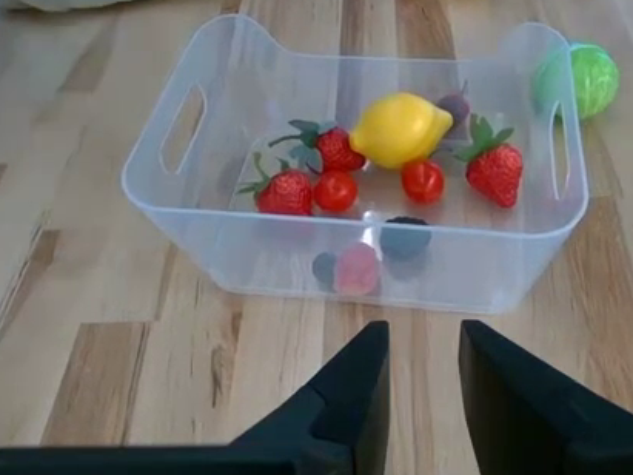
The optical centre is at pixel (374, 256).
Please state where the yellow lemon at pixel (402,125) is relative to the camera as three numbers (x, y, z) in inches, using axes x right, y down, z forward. (0.4, -2.8, 10.9)
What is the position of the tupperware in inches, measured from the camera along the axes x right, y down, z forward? (-3.3, -4.5, 13.1)
